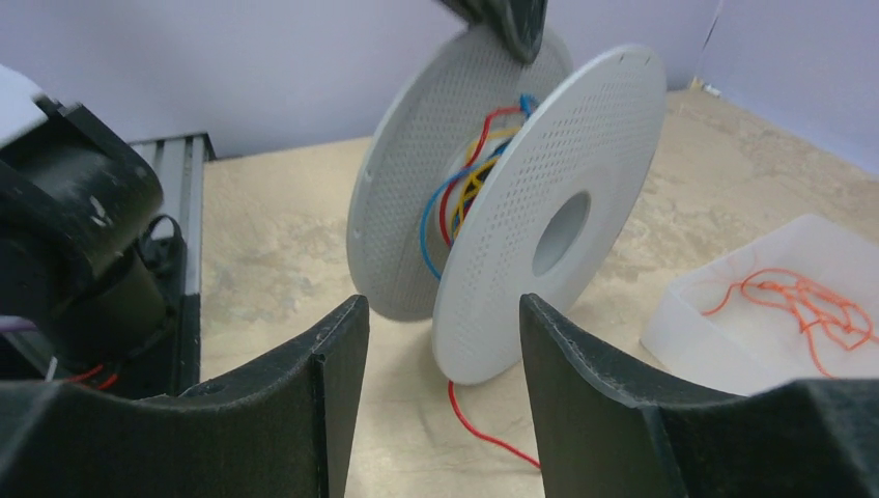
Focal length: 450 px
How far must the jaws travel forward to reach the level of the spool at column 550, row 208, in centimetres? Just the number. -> 6.5
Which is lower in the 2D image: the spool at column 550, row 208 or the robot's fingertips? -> the robot's fingertips
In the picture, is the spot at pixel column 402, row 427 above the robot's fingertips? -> no
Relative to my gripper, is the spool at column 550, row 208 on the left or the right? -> right
